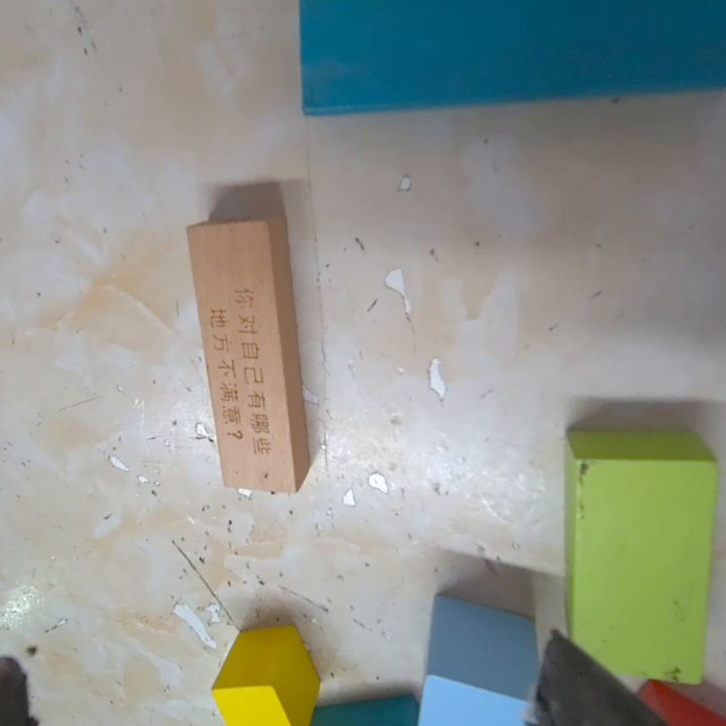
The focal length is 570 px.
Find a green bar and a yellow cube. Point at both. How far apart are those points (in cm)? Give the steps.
Green bar: pixel (643, 480), depth: about 13.5 cm
Yellow cube: pixel (267, 686), depth: about 18.2 cm
Difference in the image plane: about 11.6 cm
Depth difference = 18.2 - 13.5 = 4.7 cm
Distance = sqrt(difference in the image plane^2 + depth difference^2) = sqrt(11.6^2 + 4.7^2) = 12.5 cm
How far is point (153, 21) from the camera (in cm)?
15.5
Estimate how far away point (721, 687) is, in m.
0.16
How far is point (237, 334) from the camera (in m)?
0.16
